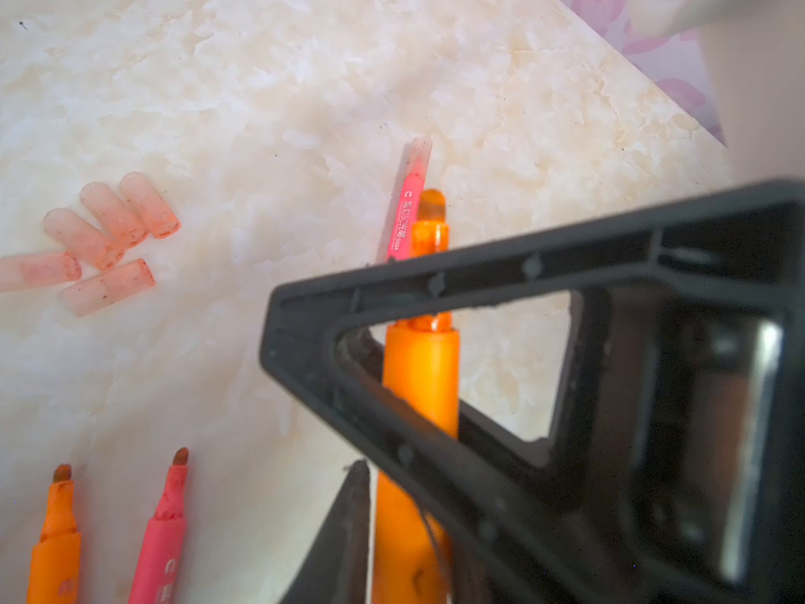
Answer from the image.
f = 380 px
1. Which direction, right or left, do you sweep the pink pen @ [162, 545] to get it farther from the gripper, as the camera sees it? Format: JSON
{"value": "left"}
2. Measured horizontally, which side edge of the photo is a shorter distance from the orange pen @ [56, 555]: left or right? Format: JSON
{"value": "left"}
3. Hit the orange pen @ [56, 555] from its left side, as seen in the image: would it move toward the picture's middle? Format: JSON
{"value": "yes"}
